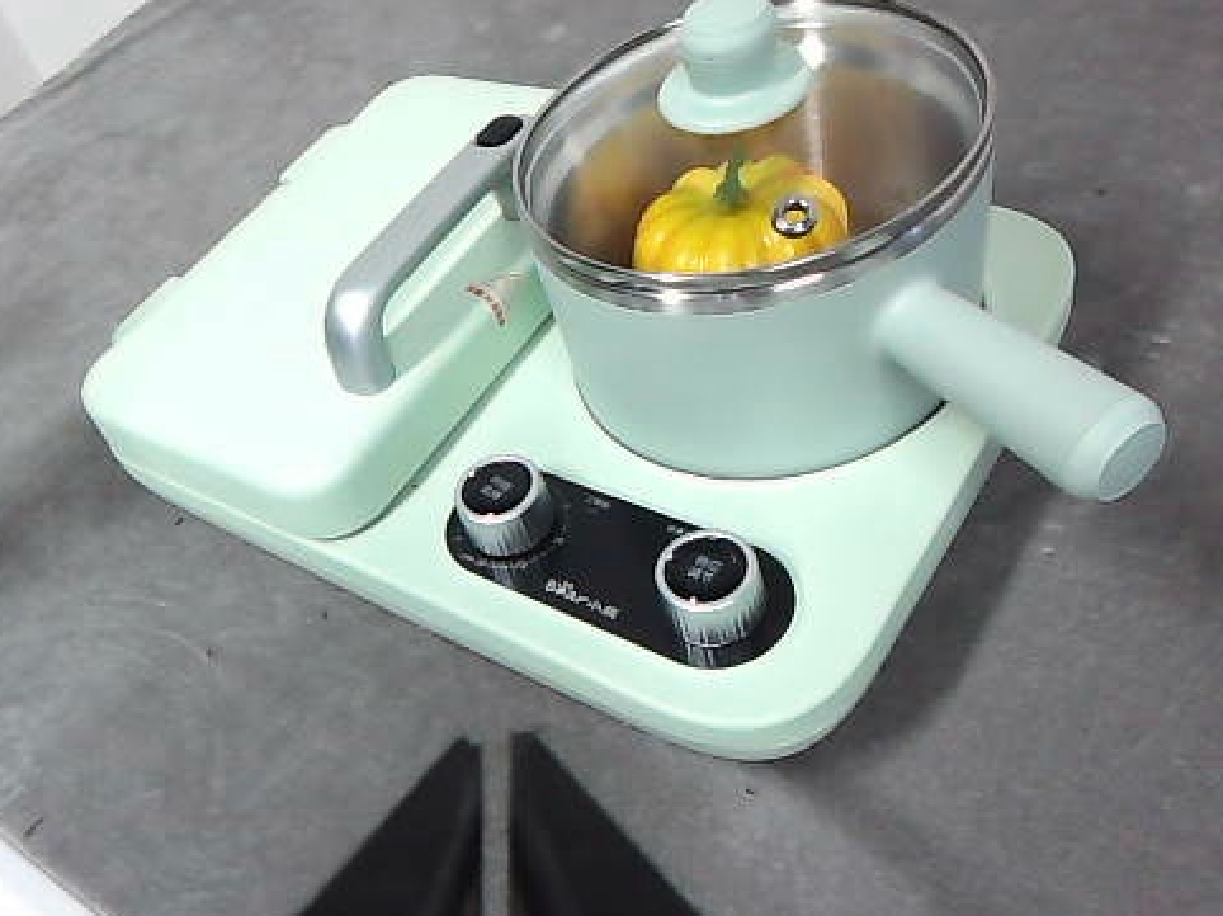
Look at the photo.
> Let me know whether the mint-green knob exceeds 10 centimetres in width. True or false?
false
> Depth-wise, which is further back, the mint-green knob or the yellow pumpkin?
the yellow pumpkin
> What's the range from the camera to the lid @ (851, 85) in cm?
roughly 40.3 centimetres
